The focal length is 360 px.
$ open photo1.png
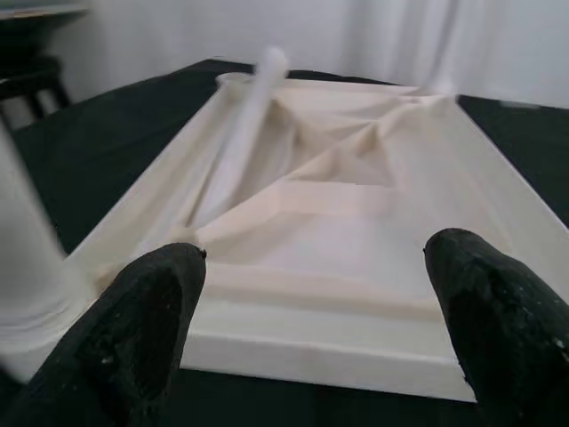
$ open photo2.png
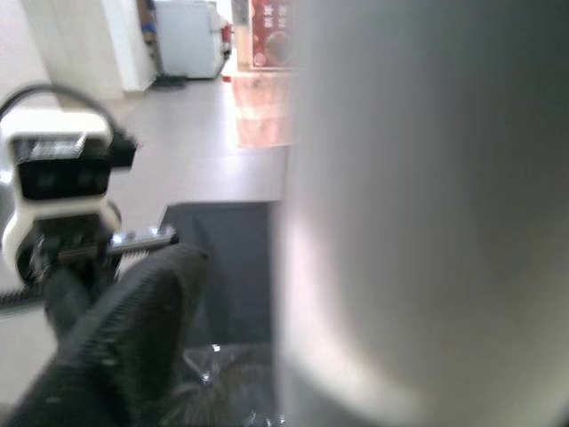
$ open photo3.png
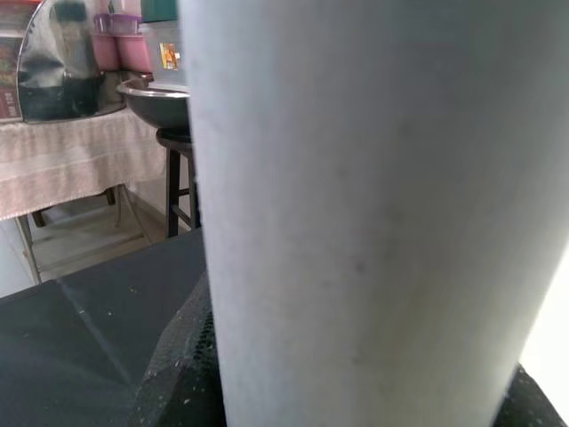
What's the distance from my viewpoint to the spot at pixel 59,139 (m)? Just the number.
0.677
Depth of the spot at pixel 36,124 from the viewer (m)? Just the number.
0.644
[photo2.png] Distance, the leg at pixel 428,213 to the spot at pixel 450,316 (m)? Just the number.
0.020
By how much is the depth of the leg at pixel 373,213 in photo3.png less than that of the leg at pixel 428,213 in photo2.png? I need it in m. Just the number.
0.021
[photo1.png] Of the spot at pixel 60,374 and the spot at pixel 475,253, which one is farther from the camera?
spot at pixel 475,253
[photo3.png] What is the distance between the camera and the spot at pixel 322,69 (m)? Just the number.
0.038
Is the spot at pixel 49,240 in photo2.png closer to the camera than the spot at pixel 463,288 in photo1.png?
No.
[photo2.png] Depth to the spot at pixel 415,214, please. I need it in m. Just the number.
0.063
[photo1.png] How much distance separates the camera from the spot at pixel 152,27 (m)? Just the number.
0.800
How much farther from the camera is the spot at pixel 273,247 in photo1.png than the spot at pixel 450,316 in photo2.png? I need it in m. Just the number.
0.174
